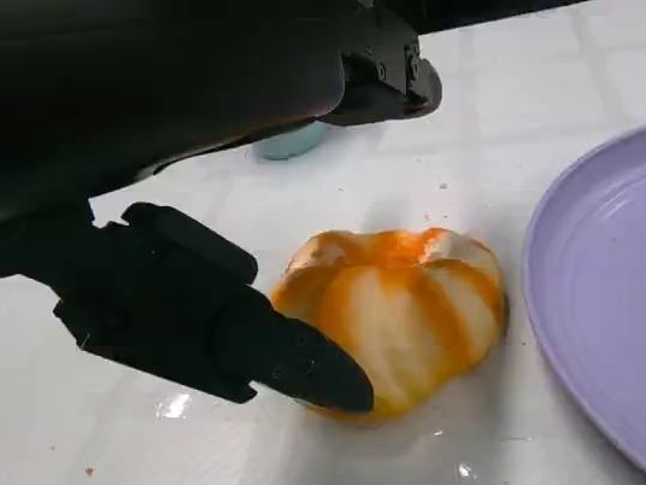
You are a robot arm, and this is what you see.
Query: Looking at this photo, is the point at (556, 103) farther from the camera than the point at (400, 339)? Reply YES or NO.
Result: YES
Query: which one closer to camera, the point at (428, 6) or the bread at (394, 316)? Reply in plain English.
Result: That's the bread at (394, 316).
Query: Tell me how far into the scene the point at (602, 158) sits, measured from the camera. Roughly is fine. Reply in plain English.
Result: Looks like 0.22 m.
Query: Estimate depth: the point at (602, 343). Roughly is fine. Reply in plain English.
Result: Its depth is about 0.18 m.
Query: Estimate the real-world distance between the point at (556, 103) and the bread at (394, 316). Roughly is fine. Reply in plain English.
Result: They're about 0.22 m apart.
